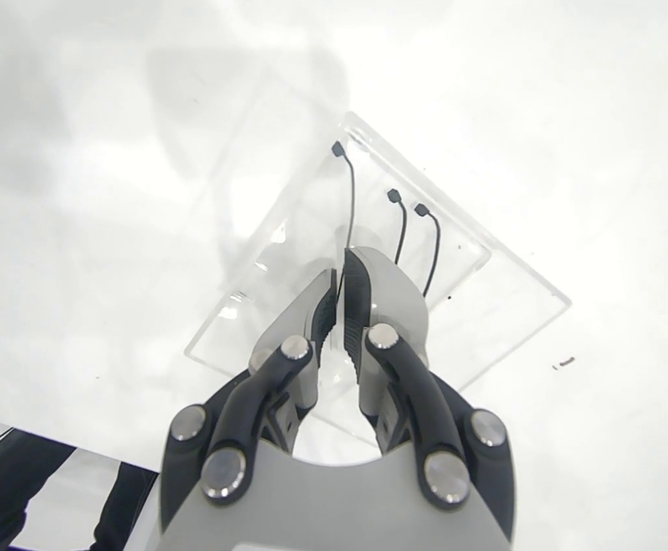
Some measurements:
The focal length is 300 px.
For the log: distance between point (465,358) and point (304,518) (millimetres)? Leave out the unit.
125

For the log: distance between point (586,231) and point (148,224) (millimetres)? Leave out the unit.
185

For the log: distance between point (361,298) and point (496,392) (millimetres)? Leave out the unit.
120

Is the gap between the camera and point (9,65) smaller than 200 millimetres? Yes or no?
yes

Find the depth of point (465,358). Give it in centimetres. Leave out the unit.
15.5

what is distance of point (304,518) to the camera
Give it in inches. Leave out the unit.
2.2

